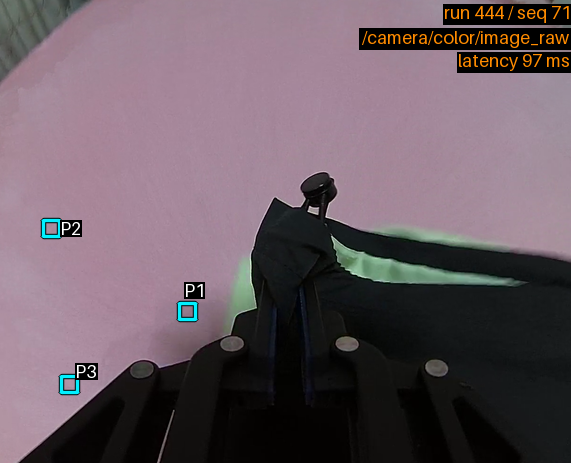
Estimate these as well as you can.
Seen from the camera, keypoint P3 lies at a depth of 8 inches.
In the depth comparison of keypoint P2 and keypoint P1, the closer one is keypoint P1.
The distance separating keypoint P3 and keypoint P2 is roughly 8 inches.
